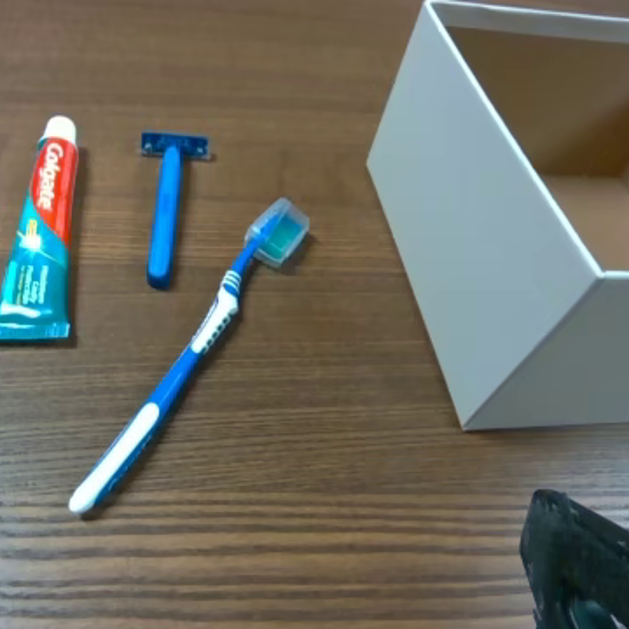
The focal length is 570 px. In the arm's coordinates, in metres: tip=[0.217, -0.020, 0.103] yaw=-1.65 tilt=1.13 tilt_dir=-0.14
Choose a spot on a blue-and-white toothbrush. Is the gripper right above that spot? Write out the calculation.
Blue-and-white toothbrush: pixel (193, 357)
Spot straight below the gripper: below the picture
Gap right in the picture: about -0.012 m
Gap up in the picture: about 0.105 m
Picture right, in the arm's axes = (cos(yaw), sin(yaw)) = (cos(-1.65), sin(-1.65)) = (-0.079, -0.997)
Picture up, in the arm's axes = (-sin(yaw), cos(yaw)) = (0.997, -0.079)
Move = gap right * picture right + gap up * picture up = -0.012 * (-0.079, -0.997) + 0.105 * (0.997, -0.079) = (0.106, 0.004) m
Goal = tip + move = (0.217, -0.020) + (0.106, 0.004) = (0.323, -0.016) m
Length of the move = sqrt(0.106^2 + 0.004^2) = 0.106 m
Lined up (within 0.02 m)? 0.106 >= 0.02, so no
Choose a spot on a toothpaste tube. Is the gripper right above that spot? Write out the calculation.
Toothpaste tube: pixel (35, 228)
Spot straight below the gripper: below the picture
Gap right in the picture: about -0.093 m
Gap up in the picture: about 0.167 m
Picture right, in the arm's axes = (cos(yaw), sin(yaw)) = (cos(-1.65), sin(-1.65)) = (-0.079, -0.997)
Picture up, in the arm's axes = (-sin(yaw), cos(yaw)) = (0.997, -0.079)
Move = gap right * picture right + gap up * picture up = -0.093 * (-0.079, -0.997) + 0.167 * (0.997, -0.079) = (0.174, 0.080) m
Goal = tip + move = (0.217, -0.020) + (0.174, 0.080) = (0.391, 0.060) m
Length of the move = sqrt(0.174^2 + 0.080^2) = 0.192 m
Lined up (within 0.02 m)? 0.192 >= 0.02, so no
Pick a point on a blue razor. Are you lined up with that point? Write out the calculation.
Blue razor: pixel (166, 200)
Spot straight below the gripper: below the picture
Gap right in the picture: about -0.034 m
Gap up in the picture: about 0.200 m
Picture right, in the arm's axes = (cos(yaw), sin(yaw)) = (cos(-1.65), sin(-1.65)) = (-0.079, -0.997)
Picture up, in the arm's axes = (-sin(yaw), cos(yaw)) = (0.997, -0.079)
Move = gap right * picture right + gap up * picture up = -0.034 * (-0.079, -0.997) + 0.200 * (0.997, -0.079) = (0.202, 0.018) m
Goal = tip + move = (0.217, -0.020) + (0.202, 0.018) = (0.419, -0.002) m
Length of the move = sqrt(0.202^2 + 0.018^2) = 0.203 m
Lined up (within 0.02 m)? 0.203 >= 0.02, so no
